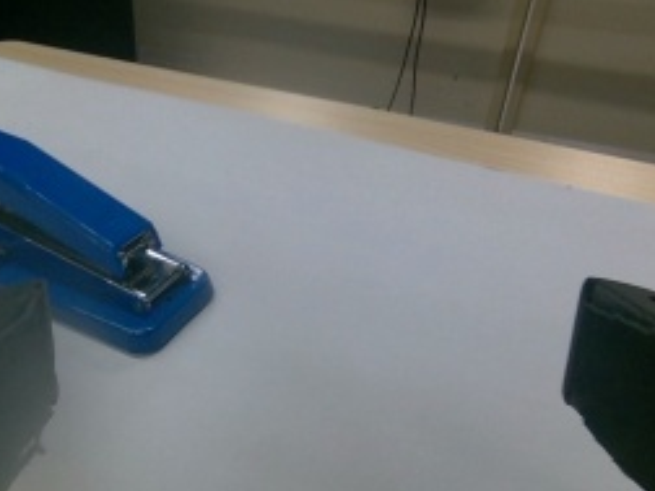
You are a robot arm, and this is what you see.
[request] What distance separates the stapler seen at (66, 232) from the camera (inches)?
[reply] 8.3 in.
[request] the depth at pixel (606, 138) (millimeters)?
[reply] 1396 mm.
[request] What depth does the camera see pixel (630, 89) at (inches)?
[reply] 52.2 in.
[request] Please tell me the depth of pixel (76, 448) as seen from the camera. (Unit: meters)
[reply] 0.173 m.
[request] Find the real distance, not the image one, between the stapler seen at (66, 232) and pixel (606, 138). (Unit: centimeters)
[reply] 141.8 cm.
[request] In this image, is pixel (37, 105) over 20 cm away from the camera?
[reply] Yep.
